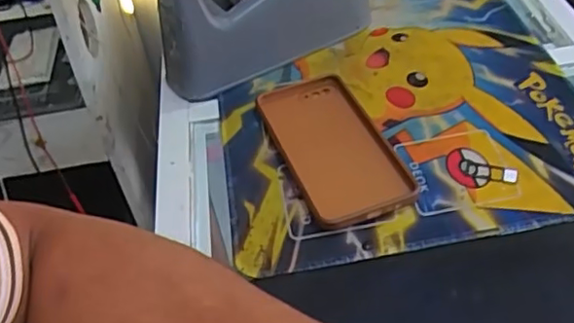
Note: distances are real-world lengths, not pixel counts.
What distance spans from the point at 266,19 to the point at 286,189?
0.171 m

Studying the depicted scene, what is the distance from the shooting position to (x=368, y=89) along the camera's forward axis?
0.524 meters

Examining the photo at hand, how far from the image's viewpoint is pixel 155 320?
313 mm

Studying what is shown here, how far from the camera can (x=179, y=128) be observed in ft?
1.690

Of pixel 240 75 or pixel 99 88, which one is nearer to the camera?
pixel 240 75

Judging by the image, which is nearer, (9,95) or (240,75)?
(240,75)

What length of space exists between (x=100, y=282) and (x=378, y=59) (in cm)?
32.6

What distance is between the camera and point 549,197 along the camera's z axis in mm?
420

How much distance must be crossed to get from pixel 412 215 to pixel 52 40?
33.97 inches

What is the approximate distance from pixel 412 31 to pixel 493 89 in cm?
11.0

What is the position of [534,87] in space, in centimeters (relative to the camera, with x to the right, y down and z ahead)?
(20.9, -6.3, 50.1)

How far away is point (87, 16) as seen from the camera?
1014 millimetres

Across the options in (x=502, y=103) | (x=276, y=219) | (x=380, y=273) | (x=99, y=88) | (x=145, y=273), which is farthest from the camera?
(x=99, y=88)

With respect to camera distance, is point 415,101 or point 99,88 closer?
point 415,101

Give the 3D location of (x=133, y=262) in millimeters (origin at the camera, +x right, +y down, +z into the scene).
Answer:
(-81, 54, 336)

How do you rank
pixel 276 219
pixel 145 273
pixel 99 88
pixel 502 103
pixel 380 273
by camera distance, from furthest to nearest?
pixel 99 88 → pixel 502 103 → pixel 276 219 → pixel 380 273 → pixel 145 273

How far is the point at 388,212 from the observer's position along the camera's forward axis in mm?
421

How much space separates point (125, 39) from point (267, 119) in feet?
2.628

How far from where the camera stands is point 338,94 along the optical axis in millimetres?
523

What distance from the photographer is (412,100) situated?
1.676ft

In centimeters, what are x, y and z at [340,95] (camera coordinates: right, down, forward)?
(4.6, -5.6, 52.2)

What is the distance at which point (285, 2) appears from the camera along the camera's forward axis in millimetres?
543

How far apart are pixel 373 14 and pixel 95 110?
560 mm
